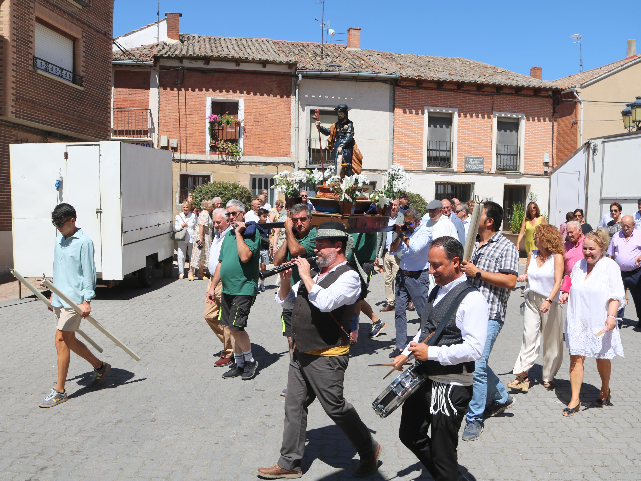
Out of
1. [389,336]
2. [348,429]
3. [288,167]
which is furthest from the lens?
[288,167]

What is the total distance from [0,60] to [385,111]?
46.3ft

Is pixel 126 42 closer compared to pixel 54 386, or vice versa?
pixel 54 386

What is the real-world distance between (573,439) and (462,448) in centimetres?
98

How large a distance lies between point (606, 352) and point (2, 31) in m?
14.4

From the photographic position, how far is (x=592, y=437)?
15.4 feet

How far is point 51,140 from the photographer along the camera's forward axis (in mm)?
15541

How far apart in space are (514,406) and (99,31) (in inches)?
660

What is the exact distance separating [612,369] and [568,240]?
6.21 ft

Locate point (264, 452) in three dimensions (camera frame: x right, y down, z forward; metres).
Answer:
(-0.44, 1.64, 4.36)

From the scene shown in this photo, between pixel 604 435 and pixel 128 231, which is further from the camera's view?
pixel 128 231

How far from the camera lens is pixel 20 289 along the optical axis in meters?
11.2

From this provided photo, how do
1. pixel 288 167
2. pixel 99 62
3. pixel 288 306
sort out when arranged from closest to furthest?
1. pixel 288 306
2. pixel 99 62
3. pixel 288 167

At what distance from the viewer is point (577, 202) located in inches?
628

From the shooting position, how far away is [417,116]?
23.5m

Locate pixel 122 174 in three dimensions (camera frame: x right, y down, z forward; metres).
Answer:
(-3.71, -1.23, 10.57)

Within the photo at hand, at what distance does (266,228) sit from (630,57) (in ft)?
87.4

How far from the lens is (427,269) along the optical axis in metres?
7.11

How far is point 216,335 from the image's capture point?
7.00m

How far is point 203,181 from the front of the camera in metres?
22.3

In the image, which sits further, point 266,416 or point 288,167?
point 288,167

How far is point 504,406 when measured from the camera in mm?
5271

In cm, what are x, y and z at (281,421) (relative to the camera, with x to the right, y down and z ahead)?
(-35, 161, 502)
